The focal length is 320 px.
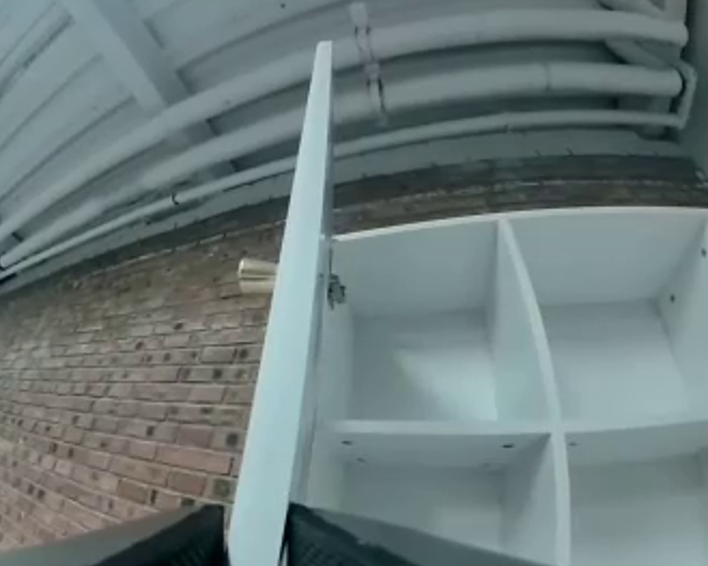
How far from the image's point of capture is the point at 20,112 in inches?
40.70

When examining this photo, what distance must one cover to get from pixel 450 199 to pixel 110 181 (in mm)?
1532

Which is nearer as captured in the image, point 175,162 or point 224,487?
point 224,487

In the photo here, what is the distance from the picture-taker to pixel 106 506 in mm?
553

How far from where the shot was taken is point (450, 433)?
0.324 metres

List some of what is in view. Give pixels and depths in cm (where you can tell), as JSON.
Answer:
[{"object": "white cabinet", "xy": [601, 455]}, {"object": "cabinet door", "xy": [295, 345], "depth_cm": 11.2}]

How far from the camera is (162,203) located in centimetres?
114.4

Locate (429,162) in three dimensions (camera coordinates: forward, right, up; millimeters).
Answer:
(1147, 262, 407)

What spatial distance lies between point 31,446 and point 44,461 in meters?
0.138

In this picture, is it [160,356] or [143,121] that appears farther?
[143,121]

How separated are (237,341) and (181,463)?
360mm

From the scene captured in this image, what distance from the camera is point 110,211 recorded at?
116.6cm

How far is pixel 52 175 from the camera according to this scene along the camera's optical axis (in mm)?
1337

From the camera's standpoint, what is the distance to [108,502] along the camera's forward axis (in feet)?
1.840

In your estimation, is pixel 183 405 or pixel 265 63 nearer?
pixel 183 405

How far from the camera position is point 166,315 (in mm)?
956

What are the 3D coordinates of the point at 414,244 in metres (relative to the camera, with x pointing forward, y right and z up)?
(0.549, 0.097, 0.063)

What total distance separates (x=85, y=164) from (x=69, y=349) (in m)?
0.760
